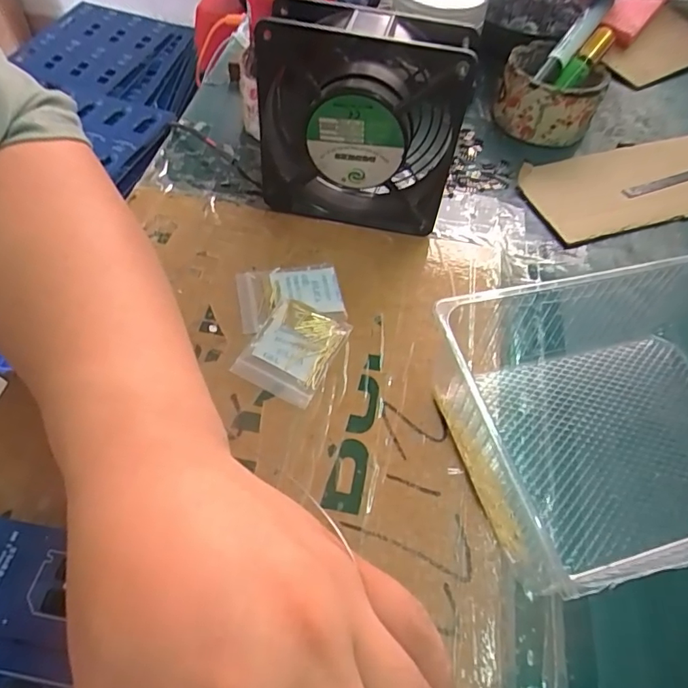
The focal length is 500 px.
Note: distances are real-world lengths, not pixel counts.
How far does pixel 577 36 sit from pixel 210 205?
0.324 meters

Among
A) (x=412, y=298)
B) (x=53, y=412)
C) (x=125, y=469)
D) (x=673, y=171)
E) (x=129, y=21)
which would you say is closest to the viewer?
(x=125, y=469)

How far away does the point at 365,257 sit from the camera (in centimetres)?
33.8

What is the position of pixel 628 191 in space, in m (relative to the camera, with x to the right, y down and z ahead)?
(0.217, -0.116, 0.383)

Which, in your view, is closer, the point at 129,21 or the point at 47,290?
the point at 47,290

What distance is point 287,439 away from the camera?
257 mm

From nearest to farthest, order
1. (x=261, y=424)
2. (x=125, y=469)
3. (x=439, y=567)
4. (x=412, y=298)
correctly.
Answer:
(x=125, y=469), (x=439, y=567), (x=261, y=424), (x=412, y=298)

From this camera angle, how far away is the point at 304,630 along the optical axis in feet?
0.425

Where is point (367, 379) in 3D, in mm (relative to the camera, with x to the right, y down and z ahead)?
(13, 20, 280)

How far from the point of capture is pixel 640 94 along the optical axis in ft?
1.573

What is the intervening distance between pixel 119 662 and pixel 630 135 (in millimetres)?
503

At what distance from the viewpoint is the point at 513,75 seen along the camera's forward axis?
15.64 inches

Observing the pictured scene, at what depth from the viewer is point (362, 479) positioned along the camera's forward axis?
0.813 feet

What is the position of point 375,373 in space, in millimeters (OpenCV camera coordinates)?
(18, 17, 282)

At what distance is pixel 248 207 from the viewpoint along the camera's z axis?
0.355 meters

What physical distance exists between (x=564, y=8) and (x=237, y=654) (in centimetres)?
59.1

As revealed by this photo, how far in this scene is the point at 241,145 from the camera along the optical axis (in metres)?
0.397

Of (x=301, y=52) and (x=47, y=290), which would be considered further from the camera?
(x=301, y=52)

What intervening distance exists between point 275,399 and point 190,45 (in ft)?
2.344

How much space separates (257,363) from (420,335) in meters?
0.097

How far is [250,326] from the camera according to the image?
29.4cm

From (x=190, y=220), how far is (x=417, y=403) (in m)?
0.200

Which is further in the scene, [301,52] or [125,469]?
[301,52]
